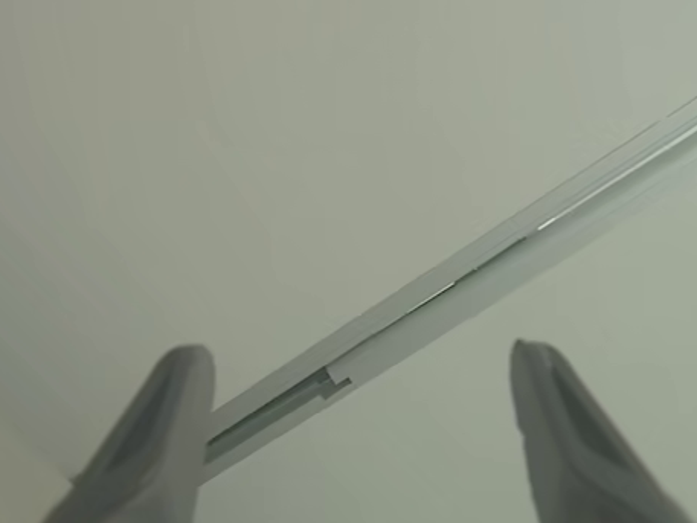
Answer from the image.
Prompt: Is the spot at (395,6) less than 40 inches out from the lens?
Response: Yes

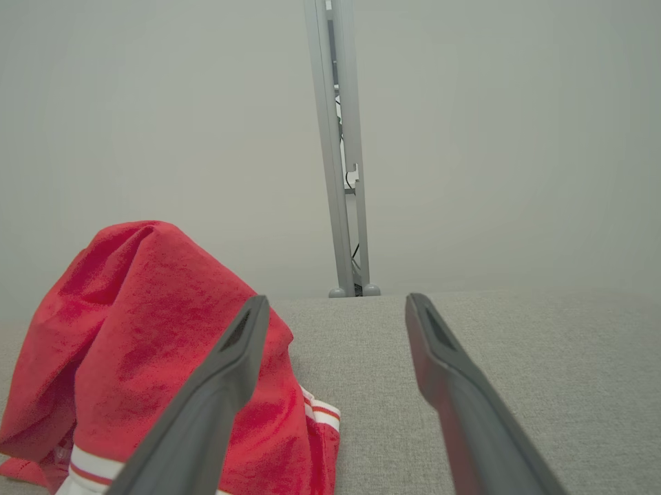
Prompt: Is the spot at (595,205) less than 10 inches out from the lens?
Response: No

